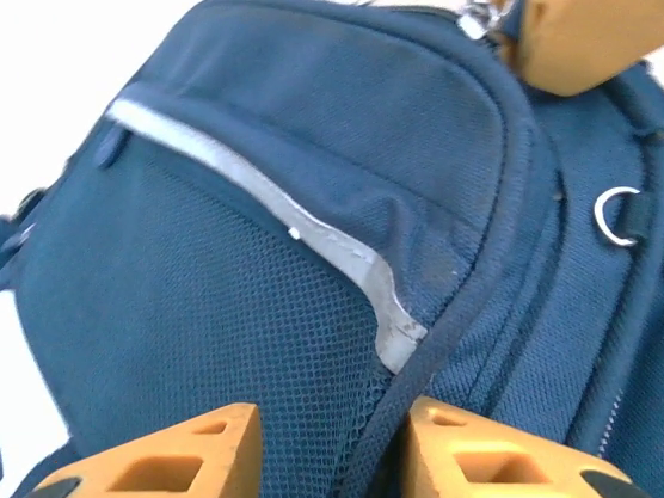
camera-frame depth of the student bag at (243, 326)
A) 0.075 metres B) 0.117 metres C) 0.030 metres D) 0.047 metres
B)
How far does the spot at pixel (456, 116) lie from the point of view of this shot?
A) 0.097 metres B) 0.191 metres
A)
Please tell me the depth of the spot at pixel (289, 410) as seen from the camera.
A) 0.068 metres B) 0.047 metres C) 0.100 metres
C)
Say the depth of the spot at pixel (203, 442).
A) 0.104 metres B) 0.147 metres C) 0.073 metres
C)
